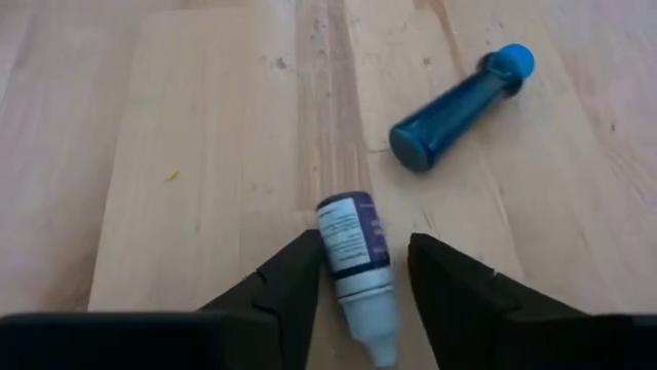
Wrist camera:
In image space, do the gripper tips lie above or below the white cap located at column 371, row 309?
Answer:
In the photo, the gripper tips are above the white cap located at column 371, row 309.
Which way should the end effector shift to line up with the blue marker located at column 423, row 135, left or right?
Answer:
Right, that's it.
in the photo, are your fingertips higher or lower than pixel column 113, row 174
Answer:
In the photo, the fingertips appear lower than pixel column 113, row 174.
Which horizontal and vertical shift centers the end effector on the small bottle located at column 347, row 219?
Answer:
Adjust 0.6 centimetres left and 1.3 centimetres up.
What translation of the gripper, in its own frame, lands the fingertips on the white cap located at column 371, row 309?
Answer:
Estimate: 0.1 centimetres right, 0.8 centimetres down and 2.2 centimetres back.
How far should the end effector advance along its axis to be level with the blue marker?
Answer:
Around 0.9 centimetres forward.
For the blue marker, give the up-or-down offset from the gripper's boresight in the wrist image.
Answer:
Around 3.4 centimetres up, I think.
